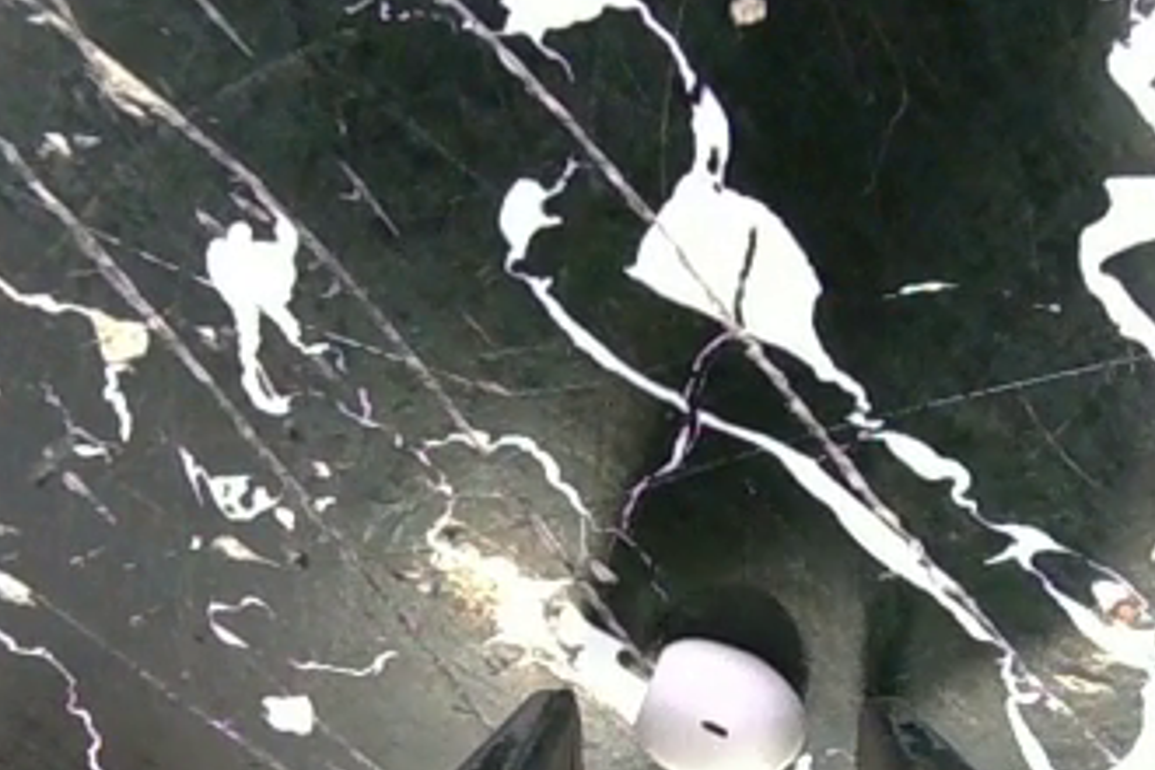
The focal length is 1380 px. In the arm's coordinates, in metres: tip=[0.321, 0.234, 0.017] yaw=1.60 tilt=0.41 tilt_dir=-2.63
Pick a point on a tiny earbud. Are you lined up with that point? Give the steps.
Tiny earbud: pixel (722, 715)
Going straight down, the gripper lands at: (713, 726)
Gap right in the image: about 0.001 m
Gap up in the image: about 0.001 m
Image right, in the arm's axes = (cos(yaw), sin(yaw)) = (cos(1.60), sin(1.60)) = (-0.029, 1.000)
Image up, in the arm's axes = (-sin(yaw), cos(yaw)) = (-1.000, -0.029)
Move = gap right * image right + gap up * image up = 0.001 * (-0.029, 1.000) + 0.001 * (-1.000, -0.029) = (-0.001, 0.001) m
Target = tip + move = (0.321, 0.234) + (-0.001, 0.001) = (0.320, 0.235) m
Distance to move = sqrt((-0.001)^2 + 0.001^2) = 0.001 m
Lined up (within 0.02 m)? 0.001 < 0.02, so yes
